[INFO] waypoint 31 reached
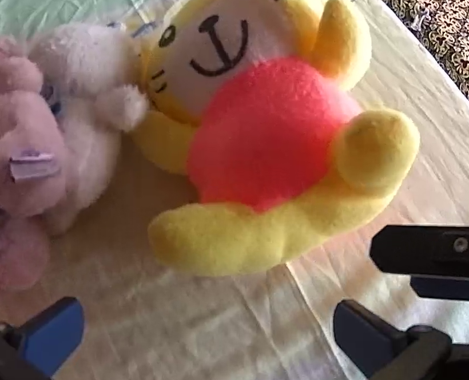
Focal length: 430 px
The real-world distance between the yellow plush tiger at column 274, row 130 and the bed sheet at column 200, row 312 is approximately 4 in.
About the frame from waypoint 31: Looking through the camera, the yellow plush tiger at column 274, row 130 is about 7 in away.
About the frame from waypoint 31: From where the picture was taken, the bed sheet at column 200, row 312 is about 8 in away.
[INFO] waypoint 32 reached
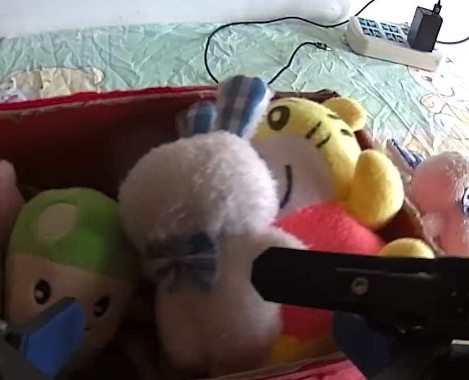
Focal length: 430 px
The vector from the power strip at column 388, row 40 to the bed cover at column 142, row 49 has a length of 15 in.
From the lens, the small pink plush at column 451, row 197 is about 14 in away.
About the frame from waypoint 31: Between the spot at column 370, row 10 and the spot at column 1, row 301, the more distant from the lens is the spot at column 370, row 10.
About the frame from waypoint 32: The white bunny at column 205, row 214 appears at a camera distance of 7 in.
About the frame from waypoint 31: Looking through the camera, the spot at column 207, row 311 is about 8 in away.
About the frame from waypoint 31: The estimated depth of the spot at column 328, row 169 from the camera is 7 in.
